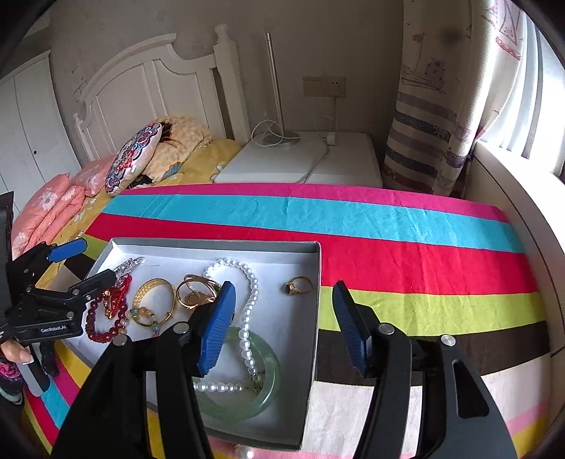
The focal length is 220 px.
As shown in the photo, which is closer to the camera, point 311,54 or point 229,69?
point 311,54

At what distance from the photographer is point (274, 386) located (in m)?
0.122

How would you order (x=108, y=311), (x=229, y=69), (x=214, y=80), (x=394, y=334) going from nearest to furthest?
(x=394, y=334) → (x=108, y=311) → (x=229, y=69) → (x=214, y=80)

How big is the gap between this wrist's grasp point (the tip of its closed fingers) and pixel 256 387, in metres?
0.081

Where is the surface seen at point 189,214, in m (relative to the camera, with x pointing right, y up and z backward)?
(-0.143, 0.028, -0.306)

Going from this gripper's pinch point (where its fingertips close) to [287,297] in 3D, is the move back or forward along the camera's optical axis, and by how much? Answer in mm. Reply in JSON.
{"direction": "forward", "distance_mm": 61}

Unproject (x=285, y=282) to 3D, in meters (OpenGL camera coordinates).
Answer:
(0.001, -0.047, -0.202)

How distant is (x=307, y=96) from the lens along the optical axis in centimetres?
76.8

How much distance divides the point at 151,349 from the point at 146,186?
0.904 meters

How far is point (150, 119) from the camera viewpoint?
92.3 cm

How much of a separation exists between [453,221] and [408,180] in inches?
14.81

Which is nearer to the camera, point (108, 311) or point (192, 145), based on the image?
point (108, 311)

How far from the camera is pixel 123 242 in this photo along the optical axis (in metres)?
0.244

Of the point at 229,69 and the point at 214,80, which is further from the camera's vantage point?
the point at 214,80

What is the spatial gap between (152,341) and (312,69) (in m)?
0.938

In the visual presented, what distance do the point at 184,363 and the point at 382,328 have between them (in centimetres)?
7.3

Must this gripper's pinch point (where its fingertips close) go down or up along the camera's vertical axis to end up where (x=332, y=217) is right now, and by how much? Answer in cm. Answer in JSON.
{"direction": "up", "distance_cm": 5.6}

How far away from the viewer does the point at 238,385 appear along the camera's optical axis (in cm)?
13.1

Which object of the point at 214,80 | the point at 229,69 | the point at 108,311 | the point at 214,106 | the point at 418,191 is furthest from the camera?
the point at 214,106

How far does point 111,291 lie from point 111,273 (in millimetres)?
72

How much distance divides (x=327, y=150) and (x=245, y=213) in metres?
0.519

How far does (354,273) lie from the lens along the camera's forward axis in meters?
0.203

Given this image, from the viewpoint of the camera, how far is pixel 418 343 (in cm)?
6.7

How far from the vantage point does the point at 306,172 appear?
2.020ft

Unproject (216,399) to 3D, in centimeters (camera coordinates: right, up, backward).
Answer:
(-5.2, -12.8, -12.5)

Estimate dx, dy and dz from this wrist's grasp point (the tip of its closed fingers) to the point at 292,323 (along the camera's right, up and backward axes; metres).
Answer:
(0.006, -0.040, -0.043)

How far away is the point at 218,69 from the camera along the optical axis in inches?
27.01
